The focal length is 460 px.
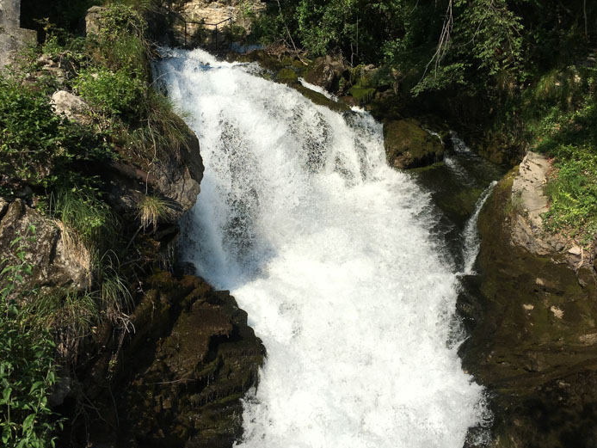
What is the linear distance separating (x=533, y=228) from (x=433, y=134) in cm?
427

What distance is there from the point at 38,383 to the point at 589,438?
513cm

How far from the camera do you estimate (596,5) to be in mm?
9191

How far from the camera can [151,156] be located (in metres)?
6.30

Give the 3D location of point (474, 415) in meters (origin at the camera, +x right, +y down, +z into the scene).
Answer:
(2.06, 2.25, 5.30)

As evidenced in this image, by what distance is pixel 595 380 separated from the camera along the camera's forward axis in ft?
16.3

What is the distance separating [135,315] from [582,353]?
5.45 m

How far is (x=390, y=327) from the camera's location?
6565 millimetres

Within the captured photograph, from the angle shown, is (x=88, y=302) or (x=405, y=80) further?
(x=405, y=80)

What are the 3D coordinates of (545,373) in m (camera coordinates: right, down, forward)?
(2.96, 1.79, 5.39)

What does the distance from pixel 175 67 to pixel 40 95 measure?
527 centimetres

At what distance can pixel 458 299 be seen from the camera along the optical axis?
678 centimetres

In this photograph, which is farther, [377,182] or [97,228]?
[377,182]

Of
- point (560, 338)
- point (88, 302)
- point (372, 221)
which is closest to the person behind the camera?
point (88, 302)

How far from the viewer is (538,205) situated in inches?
302

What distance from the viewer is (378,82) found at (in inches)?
485

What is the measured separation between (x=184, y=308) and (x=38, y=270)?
1857 millimetres

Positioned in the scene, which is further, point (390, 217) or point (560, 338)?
point (390, 217)

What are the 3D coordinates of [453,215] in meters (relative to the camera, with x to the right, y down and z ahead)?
(2.91, -0.16, 8.50)

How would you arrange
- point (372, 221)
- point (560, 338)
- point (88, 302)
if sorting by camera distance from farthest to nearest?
point (372, 221)
point (560, 338)
point (88, 302)

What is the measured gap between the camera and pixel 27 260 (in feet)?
15.5

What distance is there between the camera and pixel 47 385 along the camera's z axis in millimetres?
3776

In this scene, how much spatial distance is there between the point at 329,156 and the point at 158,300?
533 centimetres
